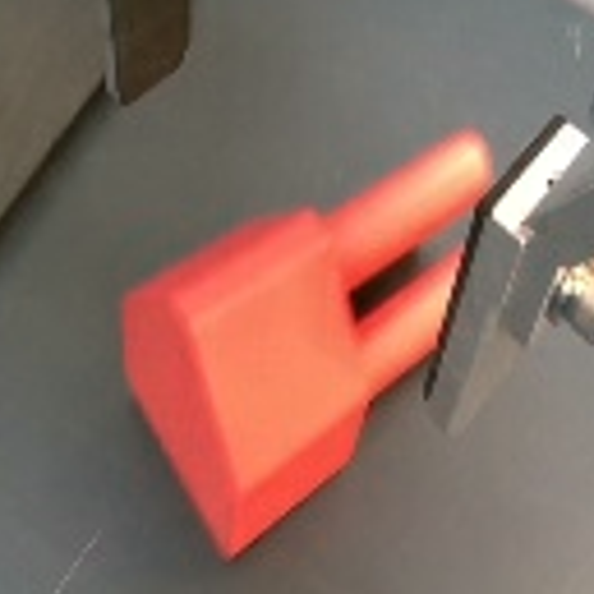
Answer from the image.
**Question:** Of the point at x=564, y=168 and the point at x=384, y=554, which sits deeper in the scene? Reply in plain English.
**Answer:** It would be the point at x=384, y=554.

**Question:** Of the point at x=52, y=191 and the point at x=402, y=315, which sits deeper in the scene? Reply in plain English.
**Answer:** It would be the point at x=52, y=191.

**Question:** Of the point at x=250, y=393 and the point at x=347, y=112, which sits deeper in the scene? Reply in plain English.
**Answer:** It would be the point at x=347, y=112.

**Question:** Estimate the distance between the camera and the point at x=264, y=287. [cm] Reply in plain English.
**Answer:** Approximately 16 cm.

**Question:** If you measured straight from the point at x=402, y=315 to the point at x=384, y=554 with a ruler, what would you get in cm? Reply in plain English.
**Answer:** Around 5 cm.

